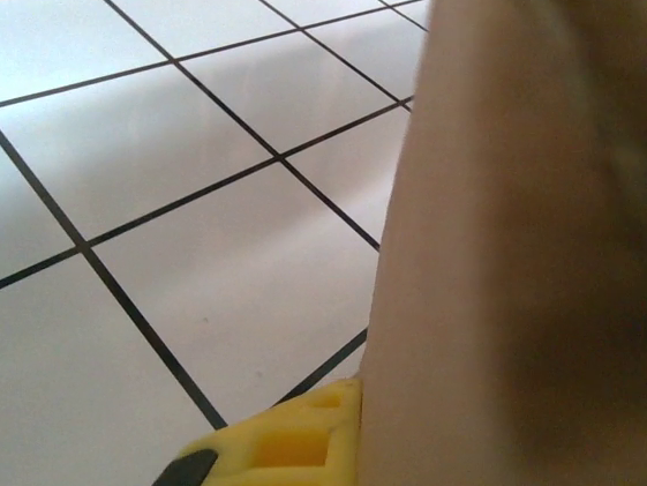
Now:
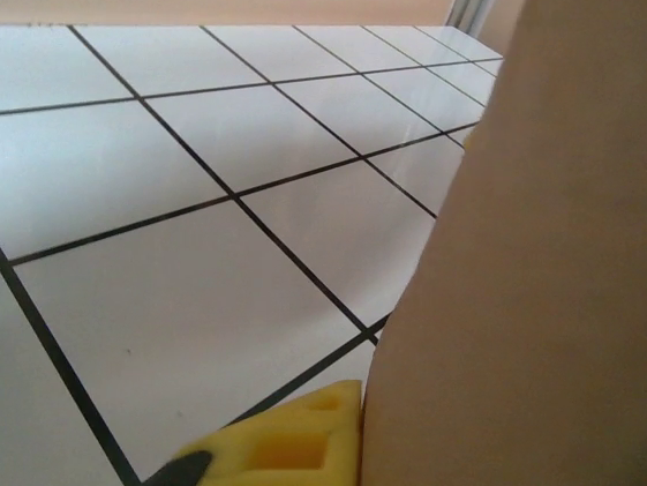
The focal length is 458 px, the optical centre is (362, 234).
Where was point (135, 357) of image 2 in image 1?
[211, 324]
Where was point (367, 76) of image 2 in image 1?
[397, 9]
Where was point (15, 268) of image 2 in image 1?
[93, 248]
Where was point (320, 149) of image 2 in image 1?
[357, 98]
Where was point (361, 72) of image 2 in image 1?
[391, 5]
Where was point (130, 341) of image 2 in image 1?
[205, 309]
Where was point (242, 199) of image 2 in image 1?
[288, 159]
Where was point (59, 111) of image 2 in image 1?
[101, 83]
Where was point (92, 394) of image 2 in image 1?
[179, 360]
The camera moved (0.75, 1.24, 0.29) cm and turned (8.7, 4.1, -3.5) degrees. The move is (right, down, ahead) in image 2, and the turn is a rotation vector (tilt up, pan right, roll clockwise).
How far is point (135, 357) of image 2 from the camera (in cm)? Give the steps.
Match in image 1: (211, 324)
Lens distortion: small
Without the rotation = (211, 324) rotated by (-8.7, -4.1, 3.5) degrees = (159, 391)
Parallax in y = 391 − 357 = 34 px
Pixels from centre = 391 − 234 = 157 px
Depth = (focal length × move down − pixels from centre × move ahead) / parallax = (458 × 1.24 − 157 × 0.29) / 34 = (567.92 − 45.53) / 34 = 522.39 / 34 = 15.4 cm
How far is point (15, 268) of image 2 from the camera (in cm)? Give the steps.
Match in image 1: (93, 248)
Lens distortion: small
Without the rotation = (93, 248) rotated by (-8.7, -4.1, 3.5) degrees = (40, 302)
Parallax in y = 302 − 268 = 34 px
Pixels from centre = 302 − 234 = 68 px
Depth = (focal length × move down − pixels from centre × move ahead) / parallax = (458 × 1.24 − 68 × 0.29) / 34 = (567.92 − 19.72) / 34 = 548.2 / 34 = 16.1 cm
